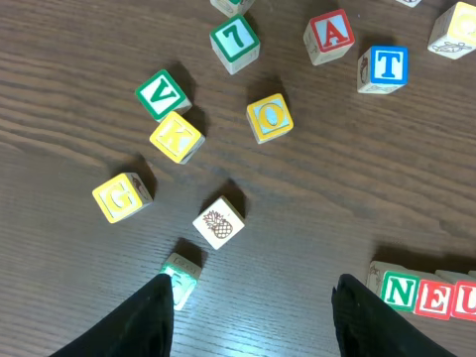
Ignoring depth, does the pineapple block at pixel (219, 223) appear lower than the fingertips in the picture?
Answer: no
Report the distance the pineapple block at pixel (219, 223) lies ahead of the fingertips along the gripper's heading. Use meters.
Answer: 0.140 meters
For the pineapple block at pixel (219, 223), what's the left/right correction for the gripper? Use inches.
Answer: 0.9 inches left
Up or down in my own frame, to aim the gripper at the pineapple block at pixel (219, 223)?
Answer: down
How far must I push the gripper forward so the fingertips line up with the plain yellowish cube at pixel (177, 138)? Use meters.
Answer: 0.168 meters
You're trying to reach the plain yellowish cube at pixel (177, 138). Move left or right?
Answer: left
